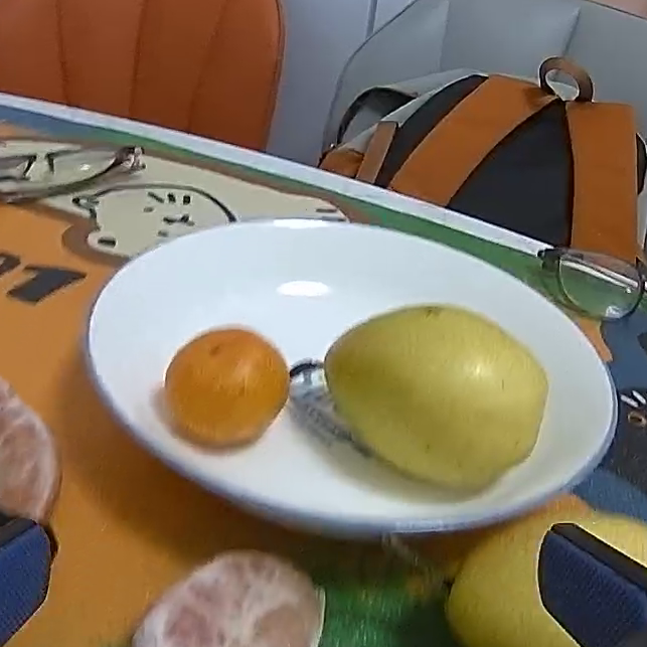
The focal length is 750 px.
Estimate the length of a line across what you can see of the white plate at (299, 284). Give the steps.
Physical span ~ 19.4 cm
Edge pixels: (87, 336), (613, 424)
Span in pixels = sqrt((613 - 87)**2 + (424 - 336)**2) = 533 px
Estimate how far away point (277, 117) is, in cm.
115.8
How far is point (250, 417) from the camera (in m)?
0.258
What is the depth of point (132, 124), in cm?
61.6
